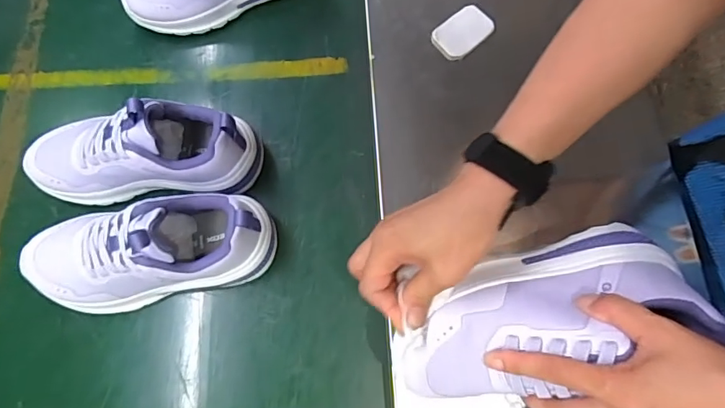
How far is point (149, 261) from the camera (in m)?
0.37
